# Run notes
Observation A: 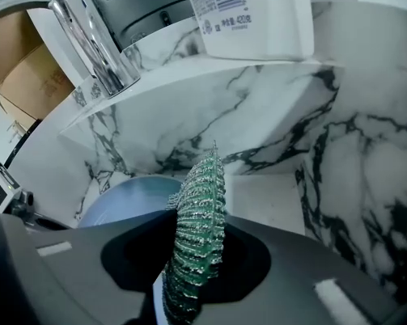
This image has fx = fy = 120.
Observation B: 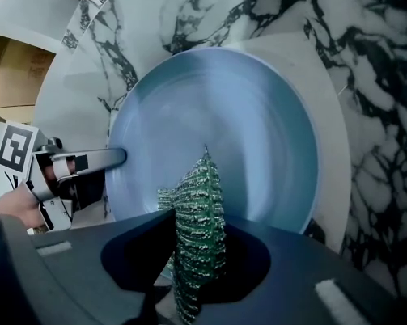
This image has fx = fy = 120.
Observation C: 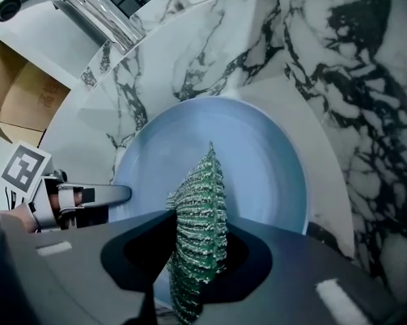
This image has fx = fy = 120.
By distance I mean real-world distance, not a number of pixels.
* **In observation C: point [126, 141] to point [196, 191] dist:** 26.7 cm.
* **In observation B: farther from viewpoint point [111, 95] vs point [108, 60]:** Point [111, 95].
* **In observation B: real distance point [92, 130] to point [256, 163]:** 31.7 cm.
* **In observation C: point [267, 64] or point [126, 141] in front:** Point [267, 64].
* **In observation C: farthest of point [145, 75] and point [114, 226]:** Point [145, 75].
